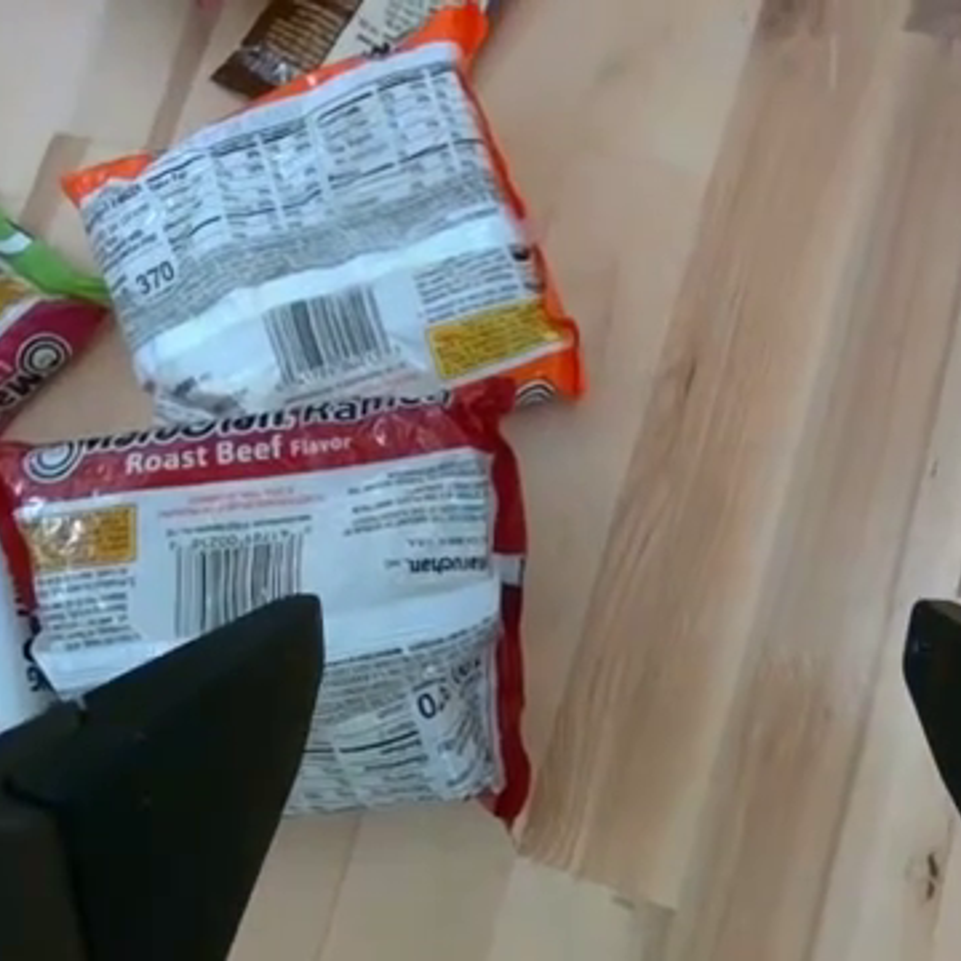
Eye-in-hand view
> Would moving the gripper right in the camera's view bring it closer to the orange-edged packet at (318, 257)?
No
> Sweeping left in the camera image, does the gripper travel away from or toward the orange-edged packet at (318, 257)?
Toward
